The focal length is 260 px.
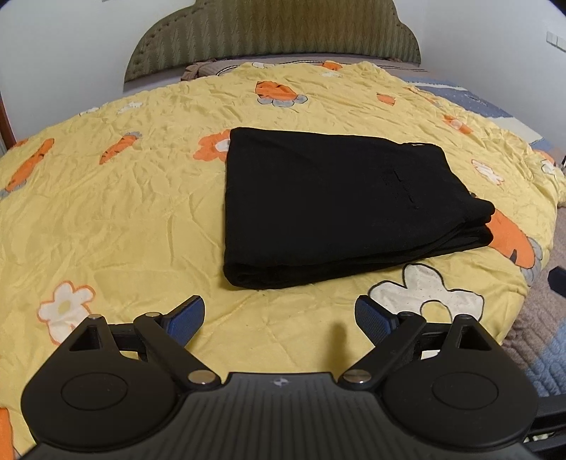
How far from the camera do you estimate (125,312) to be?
16.9cm

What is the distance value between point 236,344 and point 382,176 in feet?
0.66

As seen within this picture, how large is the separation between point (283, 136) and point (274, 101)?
0.757ft

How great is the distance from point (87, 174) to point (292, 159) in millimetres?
303

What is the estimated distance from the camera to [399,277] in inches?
7.79

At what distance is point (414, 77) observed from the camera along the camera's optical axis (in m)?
1.10

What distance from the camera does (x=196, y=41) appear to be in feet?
3.33

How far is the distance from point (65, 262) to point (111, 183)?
0.13 meters

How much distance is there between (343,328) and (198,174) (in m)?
0.23

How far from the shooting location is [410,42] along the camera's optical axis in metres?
1.52

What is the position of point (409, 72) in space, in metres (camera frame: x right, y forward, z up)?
(0.761, 1.216, 0.965)

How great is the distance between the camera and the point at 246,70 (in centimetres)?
69.9

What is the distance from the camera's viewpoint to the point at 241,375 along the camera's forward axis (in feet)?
0.19

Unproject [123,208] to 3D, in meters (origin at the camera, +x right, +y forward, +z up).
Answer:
(-0.175, 0.257, 0.030)

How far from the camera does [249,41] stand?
1.13 m

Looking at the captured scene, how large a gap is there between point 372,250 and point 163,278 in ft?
0.53

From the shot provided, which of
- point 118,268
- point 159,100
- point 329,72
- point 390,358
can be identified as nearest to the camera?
point 390,358

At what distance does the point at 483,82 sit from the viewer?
127.1 centimetres

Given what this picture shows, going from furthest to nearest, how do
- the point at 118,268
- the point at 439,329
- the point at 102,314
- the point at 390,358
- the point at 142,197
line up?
the point at 142,197 → the point at 118,268 → the point at 102,314 → the point at 439,329 → the point at 390,358

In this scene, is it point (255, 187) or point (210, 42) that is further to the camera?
point (210, 42)

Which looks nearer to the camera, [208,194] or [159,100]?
[208,194]

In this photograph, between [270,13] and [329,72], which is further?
[270,13]

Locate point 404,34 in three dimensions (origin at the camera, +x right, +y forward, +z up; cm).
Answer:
(96.6, 145.5, 156.7)
